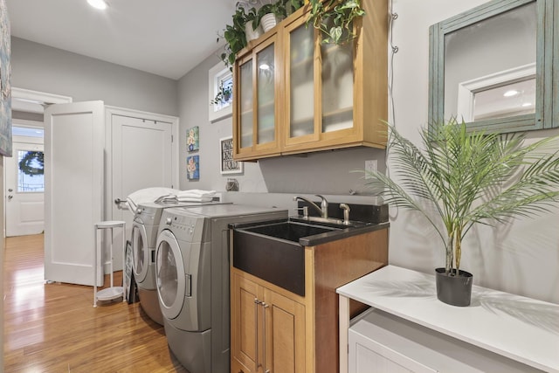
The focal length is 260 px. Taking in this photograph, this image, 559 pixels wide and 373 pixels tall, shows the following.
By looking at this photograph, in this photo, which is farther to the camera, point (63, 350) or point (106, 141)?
point (106, 141)

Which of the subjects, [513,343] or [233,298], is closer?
[513,343]

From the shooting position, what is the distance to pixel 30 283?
3000mm

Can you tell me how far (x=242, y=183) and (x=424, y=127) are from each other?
1.80m

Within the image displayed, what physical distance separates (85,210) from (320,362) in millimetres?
3175

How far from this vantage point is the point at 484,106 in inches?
46.8

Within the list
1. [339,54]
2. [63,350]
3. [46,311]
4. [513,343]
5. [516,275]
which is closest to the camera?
[513,343]

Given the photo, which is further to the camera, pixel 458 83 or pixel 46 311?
pixel 46 311

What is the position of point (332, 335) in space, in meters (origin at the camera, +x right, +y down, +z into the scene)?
(0.23, 0.66, 1.15)

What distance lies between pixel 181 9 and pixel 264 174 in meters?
1.71

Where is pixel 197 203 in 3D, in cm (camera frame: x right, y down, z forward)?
(-78, 17, 247)

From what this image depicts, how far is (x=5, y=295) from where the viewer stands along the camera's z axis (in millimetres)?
2645

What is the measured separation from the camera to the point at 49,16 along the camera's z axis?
2.53 meters

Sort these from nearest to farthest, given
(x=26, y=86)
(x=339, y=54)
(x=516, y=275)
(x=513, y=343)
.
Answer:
(x=513, y=343)
(x=516, y=275)
(x=339, y=54)
(x=26, y=86)

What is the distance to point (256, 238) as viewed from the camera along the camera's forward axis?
1.36 m

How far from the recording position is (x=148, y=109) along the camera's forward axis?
12.3 feet

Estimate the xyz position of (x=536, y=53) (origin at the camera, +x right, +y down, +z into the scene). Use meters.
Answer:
(1.04, -0.54, 1.05)

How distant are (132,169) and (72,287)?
5.17ft

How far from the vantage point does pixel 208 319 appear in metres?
1.48

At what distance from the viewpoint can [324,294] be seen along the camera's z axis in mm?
1104

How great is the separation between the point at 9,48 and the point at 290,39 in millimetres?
1587

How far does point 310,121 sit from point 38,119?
582 cm

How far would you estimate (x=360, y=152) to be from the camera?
1.65 metres
